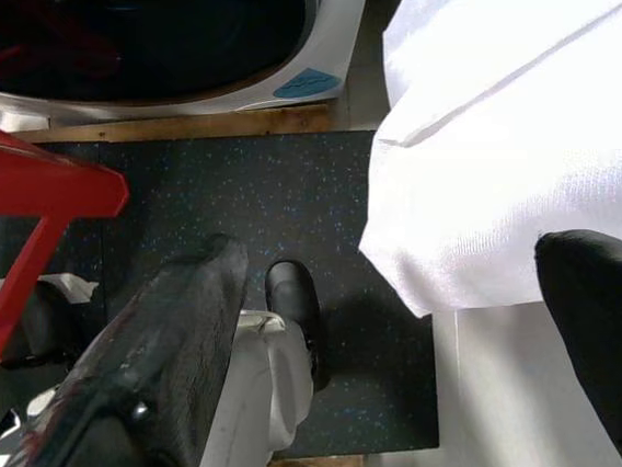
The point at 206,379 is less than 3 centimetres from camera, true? no
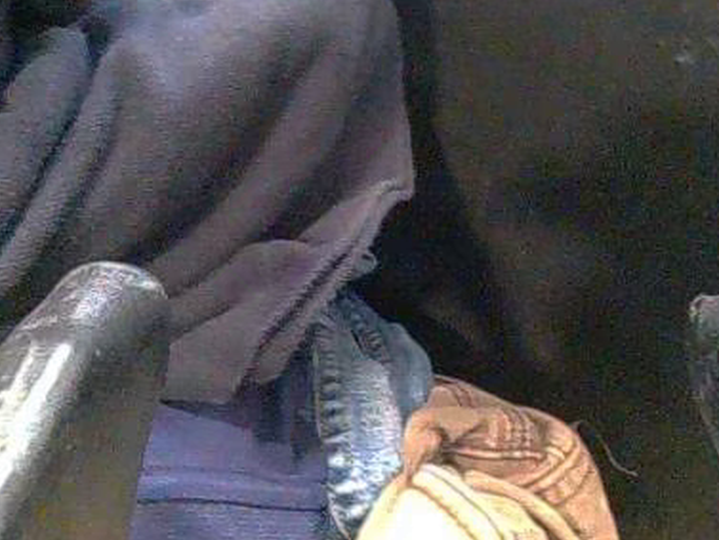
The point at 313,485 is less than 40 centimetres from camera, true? yes
